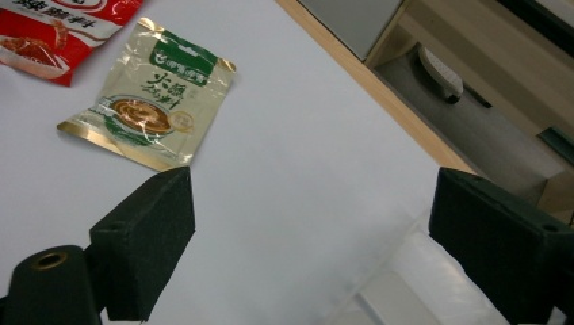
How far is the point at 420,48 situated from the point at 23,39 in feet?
6.30

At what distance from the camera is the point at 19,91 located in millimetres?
291

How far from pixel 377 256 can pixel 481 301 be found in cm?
13.9

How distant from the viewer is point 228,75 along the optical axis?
379 millimetres

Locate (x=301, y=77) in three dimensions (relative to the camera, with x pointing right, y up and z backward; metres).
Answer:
(0.024, 0.131, -0.450)

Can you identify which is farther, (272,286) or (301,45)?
(301,45)

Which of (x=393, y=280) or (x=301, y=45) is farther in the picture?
(x=301, y=45)

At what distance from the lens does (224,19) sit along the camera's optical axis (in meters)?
0.47

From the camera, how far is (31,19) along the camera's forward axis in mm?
320

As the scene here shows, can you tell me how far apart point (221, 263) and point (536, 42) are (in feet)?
4.46

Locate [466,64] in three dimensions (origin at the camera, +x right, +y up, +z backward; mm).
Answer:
(777, 425, -1252)

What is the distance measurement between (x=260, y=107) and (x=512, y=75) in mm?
1237

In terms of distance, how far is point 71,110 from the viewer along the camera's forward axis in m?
0.30

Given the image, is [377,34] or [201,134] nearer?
[201,134]

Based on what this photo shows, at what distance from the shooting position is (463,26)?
3.931 feet

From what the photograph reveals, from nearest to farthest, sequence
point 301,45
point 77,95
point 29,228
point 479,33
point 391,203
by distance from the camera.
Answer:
point 29,228 < point 77,95 < point 391,203 < point 301,45 < point 479,33

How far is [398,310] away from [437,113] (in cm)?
160.2

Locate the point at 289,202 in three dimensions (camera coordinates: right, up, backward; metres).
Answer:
(0.004, -0.043, -0.326)

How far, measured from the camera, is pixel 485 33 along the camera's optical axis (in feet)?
3.78

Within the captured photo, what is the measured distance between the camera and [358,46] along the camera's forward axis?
1.55m

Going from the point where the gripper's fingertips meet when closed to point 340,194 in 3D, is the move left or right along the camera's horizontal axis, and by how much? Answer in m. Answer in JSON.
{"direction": "right", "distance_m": 0.057}

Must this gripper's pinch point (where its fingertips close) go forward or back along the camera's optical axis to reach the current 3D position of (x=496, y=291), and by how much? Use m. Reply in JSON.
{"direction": "back", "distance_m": 0.039}

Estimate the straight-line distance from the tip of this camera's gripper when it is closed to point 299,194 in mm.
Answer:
225

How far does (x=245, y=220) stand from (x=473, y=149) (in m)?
1.66

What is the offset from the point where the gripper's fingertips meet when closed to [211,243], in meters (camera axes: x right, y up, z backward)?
(-0.078, -0.067, -0.162)

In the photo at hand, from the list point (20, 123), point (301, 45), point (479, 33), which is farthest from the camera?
point (479, 33)

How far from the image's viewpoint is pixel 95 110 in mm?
286
